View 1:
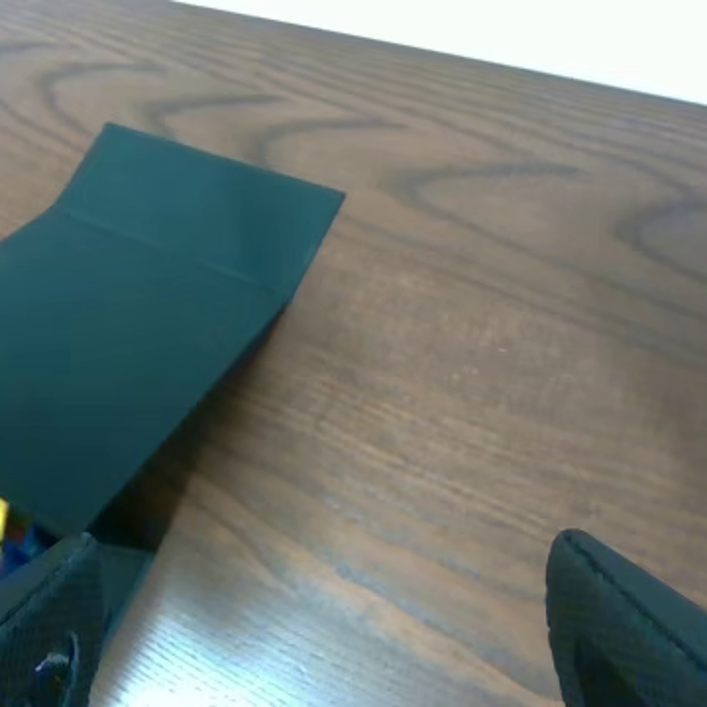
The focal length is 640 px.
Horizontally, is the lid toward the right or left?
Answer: left
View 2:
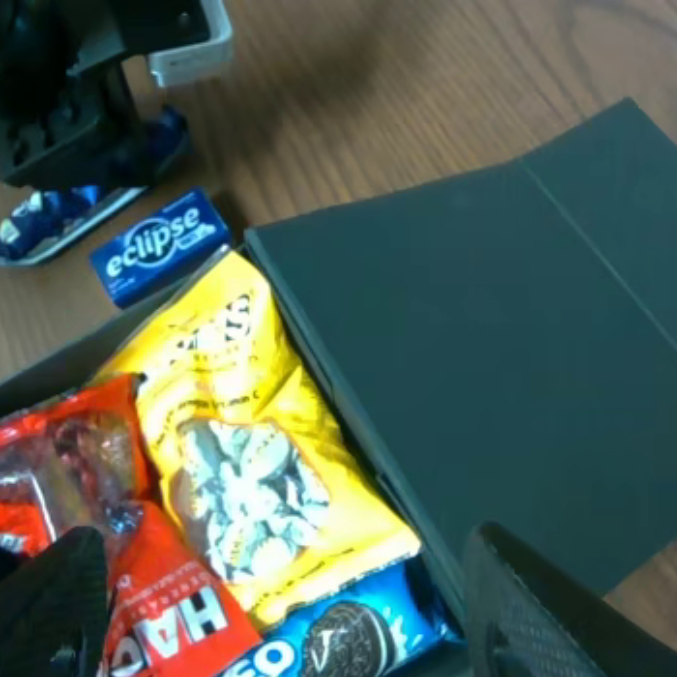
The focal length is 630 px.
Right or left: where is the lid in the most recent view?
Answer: right
